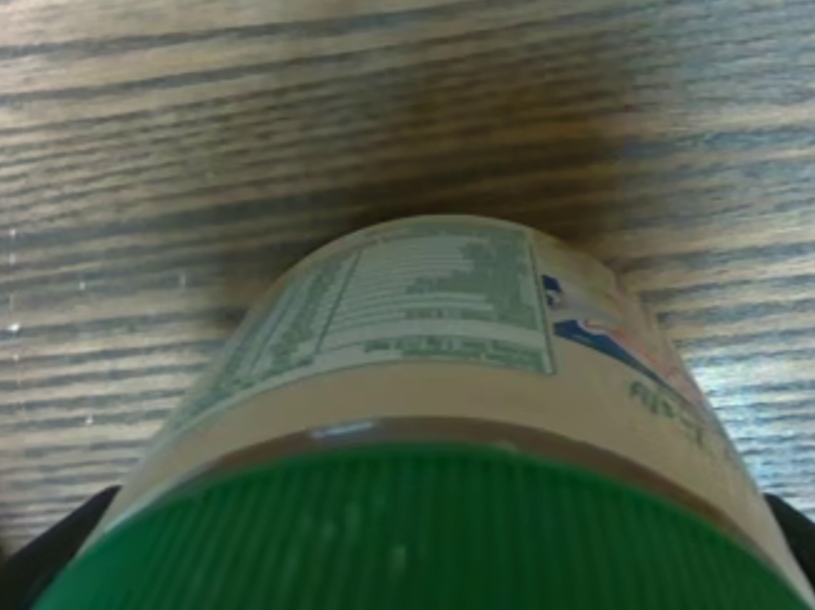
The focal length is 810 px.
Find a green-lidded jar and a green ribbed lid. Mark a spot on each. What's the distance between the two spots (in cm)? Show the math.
Green-lidded jar: at (441, 503), depth ≈ 5.7 cm
Green ribbed lid: at (373, 566), depth ≈ 5.3 cm
Offset in the image plane ≈ 0.5 cm
Depth offset = 5.7 − 5.3 = 0.4 cm
Straight-line distance = √(offset in the image plane² + depth offset²) = √(0.5² + 0.4²) = 0.6 cm
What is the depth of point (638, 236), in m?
0.113
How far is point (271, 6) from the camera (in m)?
0.106
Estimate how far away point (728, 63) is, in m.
0.106
